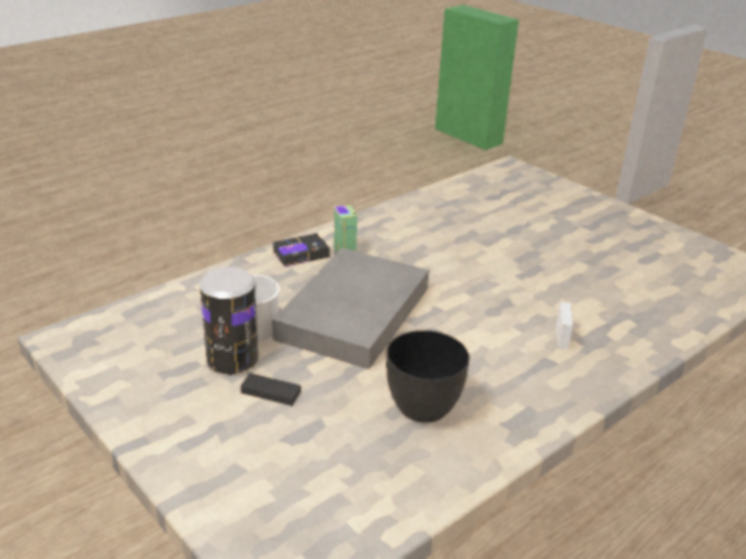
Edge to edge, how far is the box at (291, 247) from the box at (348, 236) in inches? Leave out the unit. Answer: 0.4
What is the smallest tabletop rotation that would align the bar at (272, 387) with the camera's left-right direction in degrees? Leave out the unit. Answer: 18
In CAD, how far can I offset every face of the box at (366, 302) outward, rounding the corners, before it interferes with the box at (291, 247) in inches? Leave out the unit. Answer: 1.3
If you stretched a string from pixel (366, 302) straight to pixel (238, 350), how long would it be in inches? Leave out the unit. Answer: 7.7
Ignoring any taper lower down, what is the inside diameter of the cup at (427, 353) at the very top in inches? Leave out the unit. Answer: 3.6
